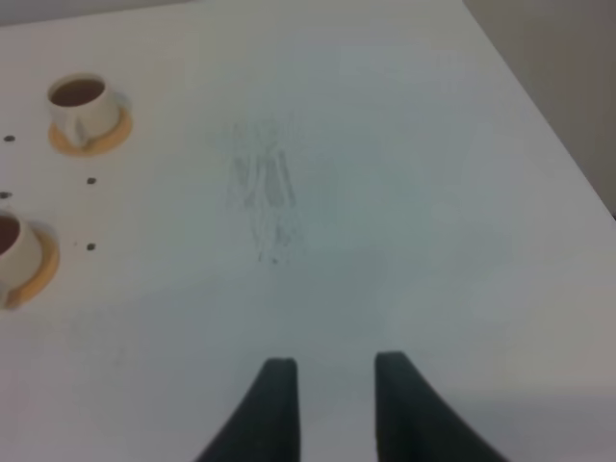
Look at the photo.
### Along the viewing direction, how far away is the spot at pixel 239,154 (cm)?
The depth is 44.9 cm.

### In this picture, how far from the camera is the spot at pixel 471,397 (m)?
Close to 0.315 m.

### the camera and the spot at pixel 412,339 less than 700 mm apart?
yep

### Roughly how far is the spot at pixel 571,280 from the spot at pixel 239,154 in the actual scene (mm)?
~249 mm

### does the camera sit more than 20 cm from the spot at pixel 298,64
yep

